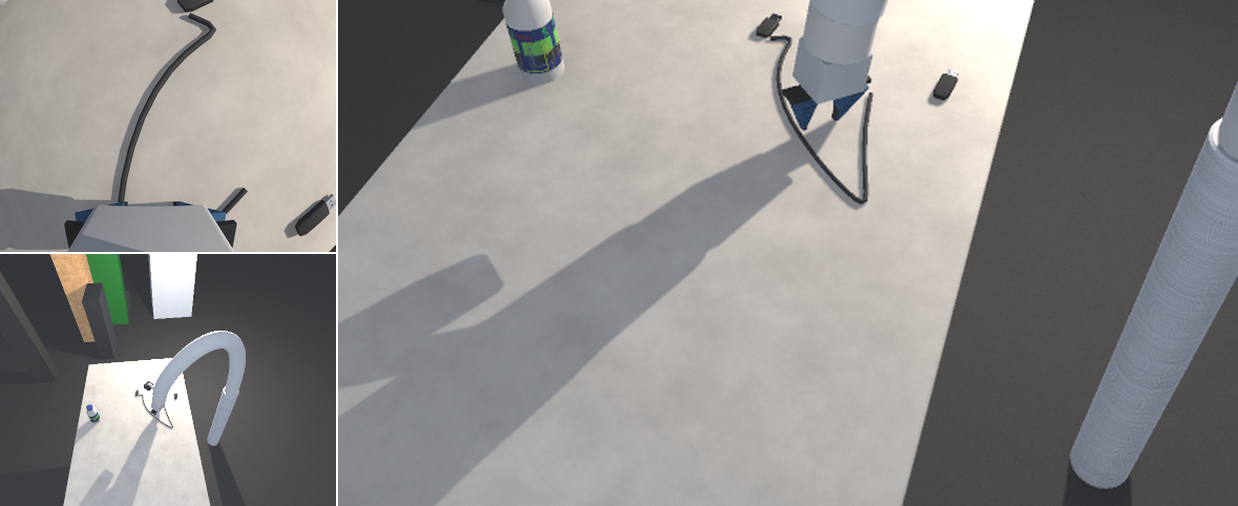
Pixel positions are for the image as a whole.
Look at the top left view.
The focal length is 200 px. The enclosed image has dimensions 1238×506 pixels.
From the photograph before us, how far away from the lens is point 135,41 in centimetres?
15.9

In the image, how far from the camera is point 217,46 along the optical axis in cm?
15.5

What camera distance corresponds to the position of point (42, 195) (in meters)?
0.163

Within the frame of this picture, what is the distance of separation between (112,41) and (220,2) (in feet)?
0.337

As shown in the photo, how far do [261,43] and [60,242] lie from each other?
0.869ft

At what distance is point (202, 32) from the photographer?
0.156 meters

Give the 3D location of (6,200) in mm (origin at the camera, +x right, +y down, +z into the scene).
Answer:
(-180, 85, 166)

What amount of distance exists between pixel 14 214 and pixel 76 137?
0.128 metres

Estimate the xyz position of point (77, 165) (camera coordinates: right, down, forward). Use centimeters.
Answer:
(-7.8, 3.4, 16.1)

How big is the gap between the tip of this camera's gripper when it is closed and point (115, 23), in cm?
15.8

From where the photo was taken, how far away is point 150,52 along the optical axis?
15.8 cm

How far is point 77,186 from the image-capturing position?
0.527ft

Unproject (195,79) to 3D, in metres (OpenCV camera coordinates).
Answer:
(0.022, -0.036, 0.155)

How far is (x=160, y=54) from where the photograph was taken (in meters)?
0.157

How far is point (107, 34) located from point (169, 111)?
88 millimetres

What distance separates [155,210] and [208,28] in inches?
5.63

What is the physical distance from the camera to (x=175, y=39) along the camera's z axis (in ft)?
0.514

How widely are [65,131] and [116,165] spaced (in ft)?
0.182

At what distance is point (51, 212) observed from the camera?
162 mm
